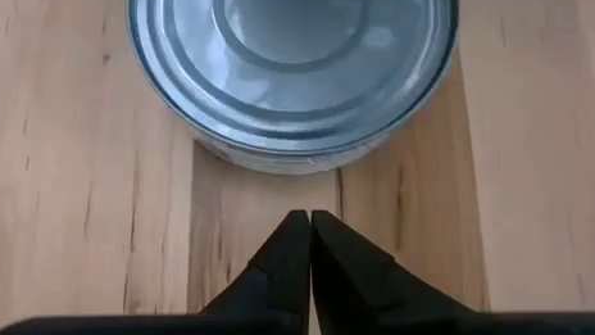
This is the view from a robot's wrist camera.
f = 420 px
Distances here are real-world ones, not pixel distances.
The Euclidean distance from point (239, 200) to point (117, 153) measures 4.1 cm.
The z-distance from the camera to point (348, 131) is 10.1 cm.
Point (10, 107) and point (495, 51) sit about 16.2 cm from each other.
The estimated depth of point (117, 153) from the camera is 12.7 cm.
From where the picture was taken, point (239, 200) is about 12.7 cm away.
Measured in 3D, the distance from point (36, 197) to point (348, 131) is 9.6 cm.
